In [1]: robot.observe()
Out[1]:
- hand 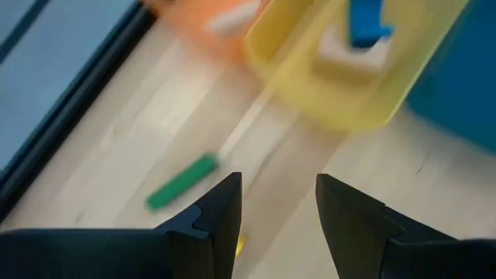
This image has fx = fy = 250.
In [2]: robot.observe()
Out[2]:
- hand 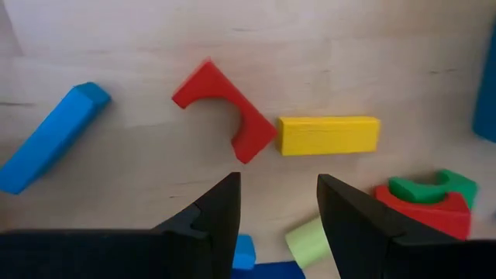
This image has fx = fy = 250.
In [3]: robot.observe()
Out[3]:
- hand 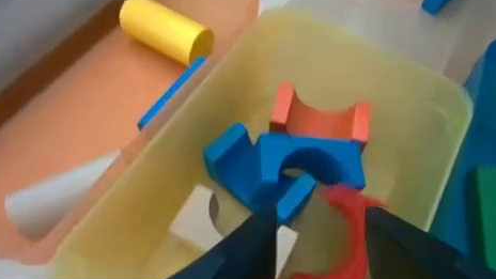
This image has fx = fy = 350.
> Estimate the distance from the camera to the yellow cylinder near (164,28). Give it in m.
roughly 0.243 m
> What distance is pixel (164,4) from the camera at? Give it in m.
roughly 0.260 m
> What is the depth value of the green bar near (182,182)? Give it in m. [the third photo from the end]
roughly 0.230 m
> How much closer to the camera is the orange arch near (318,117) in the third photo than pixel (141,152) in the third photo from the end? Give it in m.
0.038 m
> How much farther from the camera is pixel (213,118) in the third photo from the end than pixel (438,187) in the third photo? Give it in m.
0.110 m
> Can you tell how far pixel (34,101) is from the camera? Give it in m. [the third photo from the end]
roughly 0.315 m
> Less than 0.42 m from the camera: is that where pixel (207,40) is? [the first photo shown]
yes
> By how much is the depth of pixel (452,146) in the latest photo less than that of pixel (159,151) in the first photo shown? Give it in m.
0.096 m
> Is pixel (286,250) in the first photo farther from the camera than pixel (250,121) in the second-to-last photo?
yes
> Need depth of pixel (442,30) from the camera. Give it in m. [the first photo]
roughly 0.195 m
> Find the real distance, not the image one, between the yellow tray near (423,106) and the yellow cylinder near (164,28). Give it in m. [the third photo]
roughly 0.173 m
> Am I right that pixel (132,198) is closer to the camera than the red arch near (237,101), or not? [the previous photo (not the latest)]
no
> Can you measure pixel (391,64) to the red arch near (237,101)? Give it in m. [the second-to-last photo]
roughly 0.124 m
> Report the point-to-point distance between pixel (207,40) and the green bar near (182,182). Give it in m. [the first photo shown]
roughly 0.154 m
